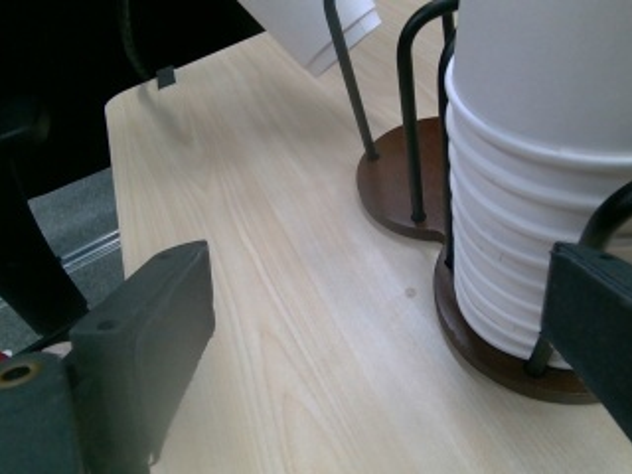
more remote of the surface at (x=411, y=384) and the surface at (x=214, y=259): surface at (x=214, y=259)
further back: the surface at (x=376, y=137) or the surface at (x=190, y=83): surface at (x=190, y=83)
the surface at (x=366, y=143) z-depth (centimetres): 27.9
the surface at (x=72, y=212) camera range (centimetres): 151.6
distance camera to the surface at (x=12, y=141) (centimetres): 34.9
